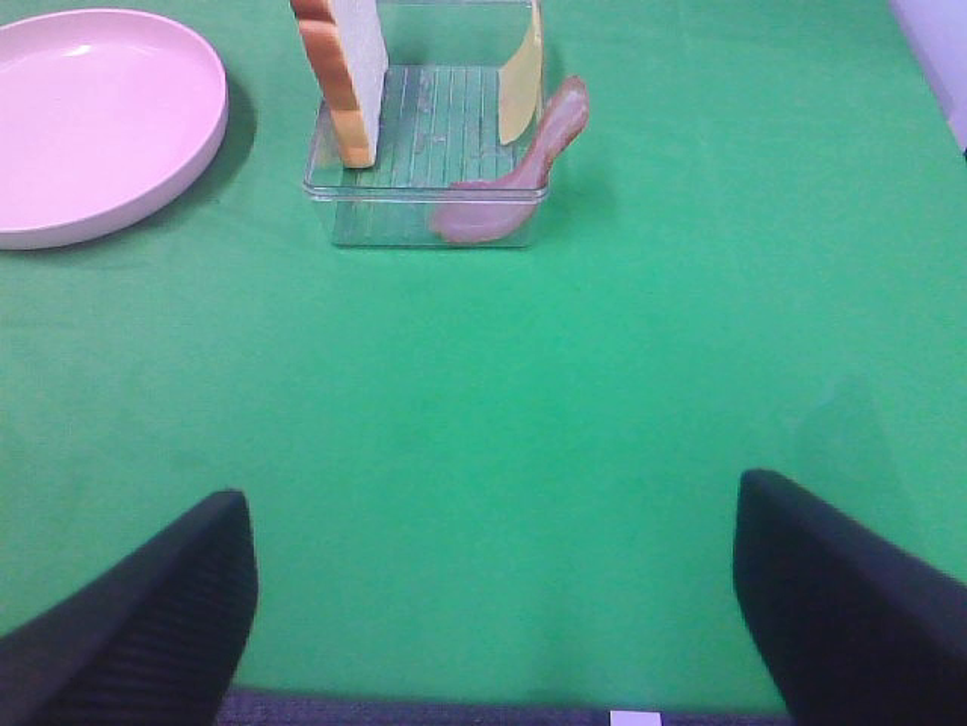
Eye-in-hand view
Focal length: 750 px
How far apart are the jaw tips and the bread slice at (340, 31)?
Looks like 34.7cm.
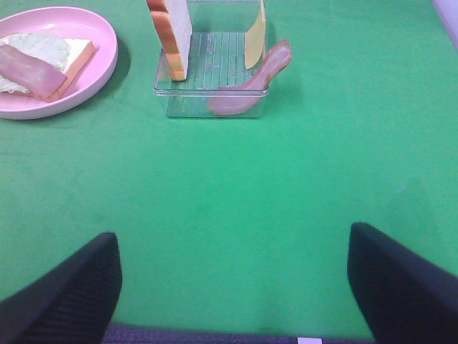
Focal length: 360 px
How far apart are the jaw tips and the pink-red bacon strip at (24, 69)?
Looks like 42.4cm.
